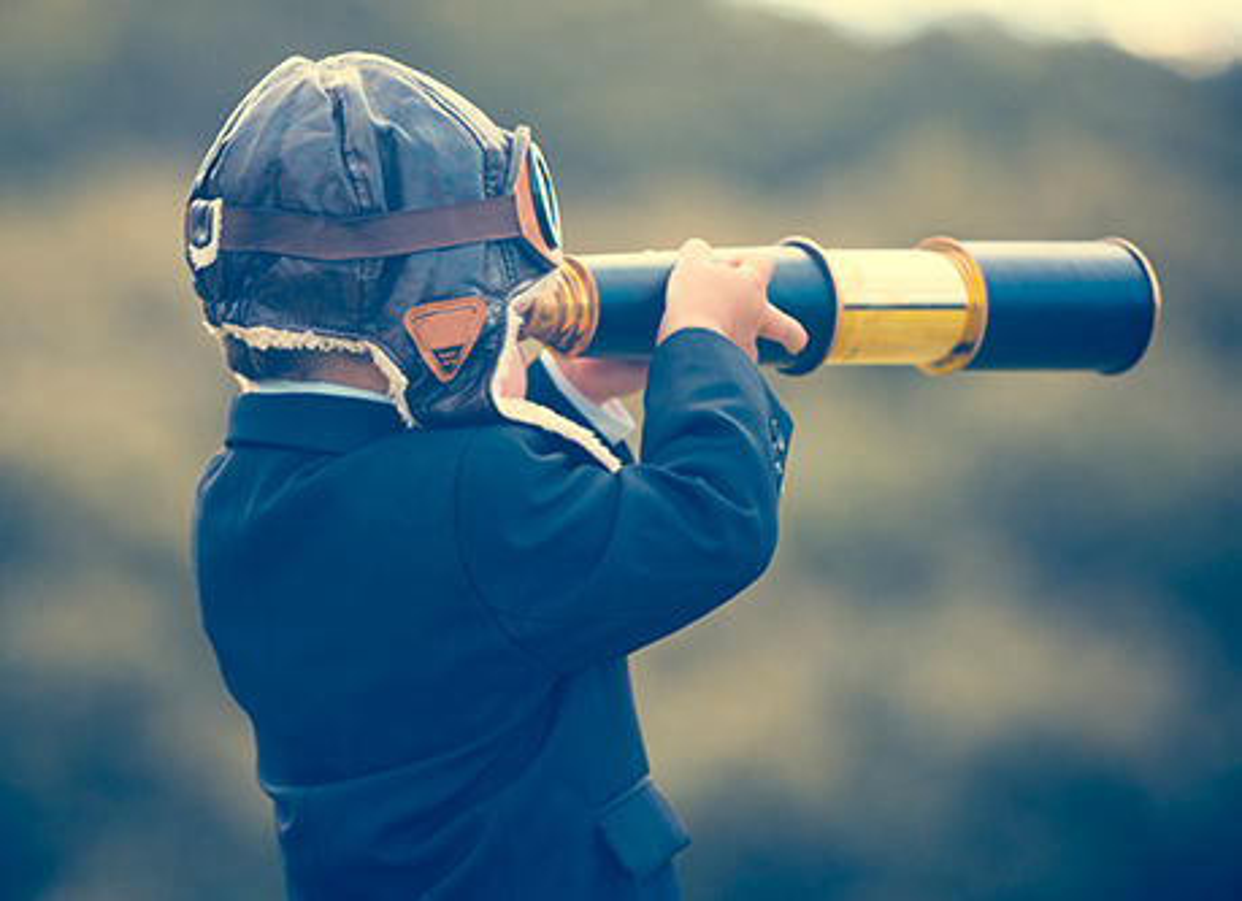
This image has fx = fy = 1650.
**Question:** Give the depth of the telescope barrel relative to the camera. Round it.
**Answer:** 100 cm

